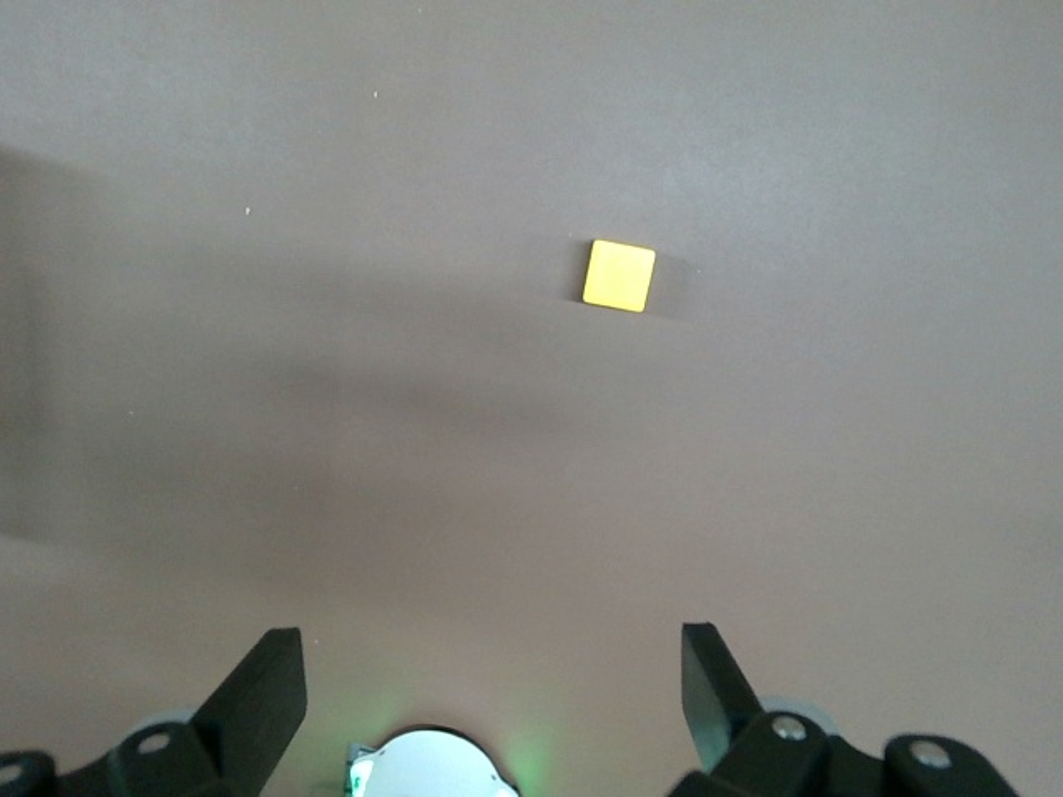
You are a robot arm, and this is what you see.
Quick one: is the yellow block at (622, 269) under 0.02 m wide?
No

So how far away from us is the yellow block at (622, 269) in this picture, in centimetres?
51.9

